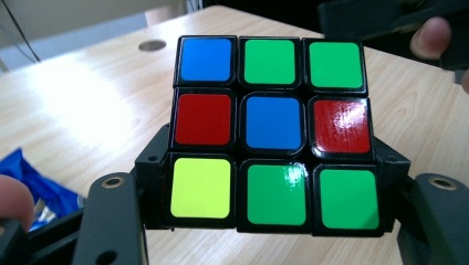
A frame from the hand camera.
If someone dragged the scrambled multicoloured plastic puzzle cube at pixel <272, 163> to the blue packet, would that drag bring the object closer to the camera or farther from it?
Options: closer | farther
farther
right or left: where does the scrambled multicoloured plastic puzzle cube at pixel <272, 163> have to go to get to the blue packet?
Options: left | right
left
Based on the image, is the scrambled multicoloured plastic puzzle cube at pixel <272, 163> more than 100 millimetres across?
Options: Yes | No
No
